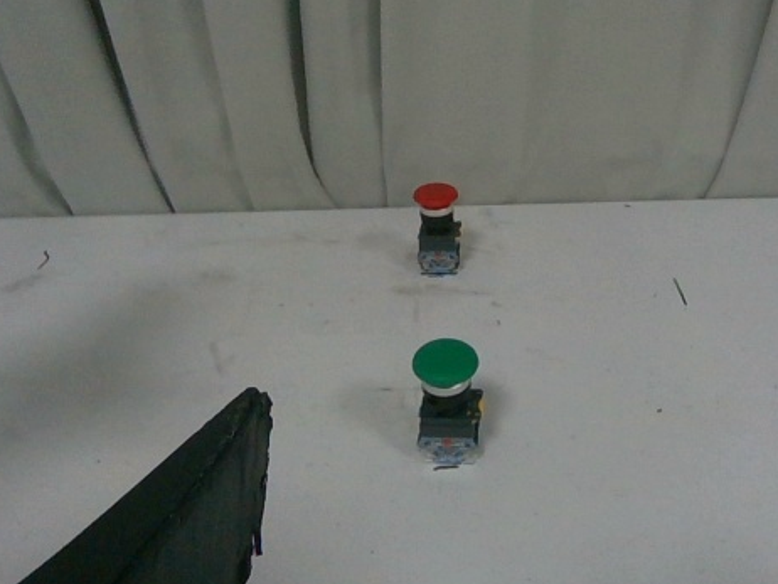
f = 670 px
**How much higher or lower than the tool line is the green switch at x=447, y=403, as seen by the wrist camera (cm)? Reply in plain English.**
Offset is 20.3 cm down.

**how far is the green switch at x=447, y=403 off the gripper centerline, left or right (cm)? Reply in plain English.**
Around 1.7 cm left.

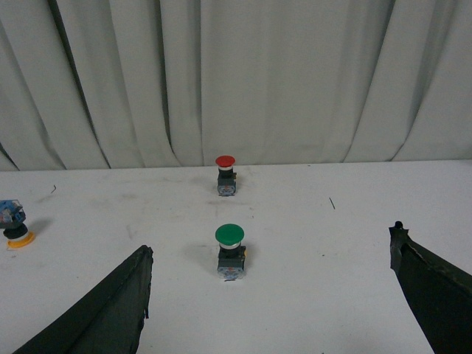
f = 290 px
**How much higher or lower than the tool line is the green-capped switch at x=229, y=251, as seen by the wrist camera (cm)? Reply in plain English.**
Offset is 20.2 cm down.

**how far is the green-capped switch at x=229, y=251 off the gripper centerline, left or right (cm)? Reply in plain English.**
Around 1.7 cm left.

